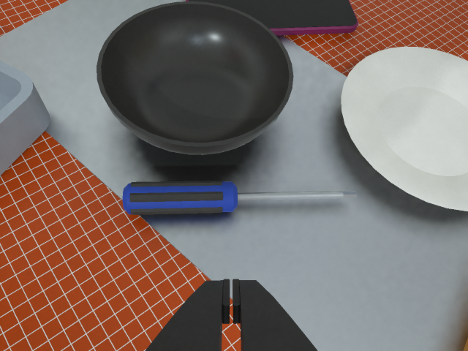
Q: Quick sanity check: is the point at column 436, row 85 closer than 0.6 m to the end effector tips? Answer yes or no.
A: yes
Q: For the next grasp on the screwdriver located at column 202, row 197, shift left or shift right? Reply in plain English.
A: The side of the gripper that the screwdriver located at column 202, row 197 is on is the left.
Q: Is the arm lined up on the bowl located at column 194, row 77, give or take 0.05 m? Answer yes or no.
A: no
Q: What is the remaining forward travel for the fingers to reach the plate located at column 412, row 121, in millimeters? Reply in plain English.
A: The plate located at column 412, row 121 lies ahead of the gripper tips, along the gripper axis, by 207 mm.
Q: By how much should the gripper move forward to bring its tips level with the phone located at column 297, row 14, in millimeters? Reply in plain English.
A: Depth-wise, along the approach, the phone located at column 297, row 14 lies in front of the fingers by 268 mm.
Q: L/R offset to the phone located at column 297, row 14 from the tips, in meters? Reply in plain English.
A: The side-to-side move that centers the gripper on the phone located at column 297, row 14 is 0.062 m right.
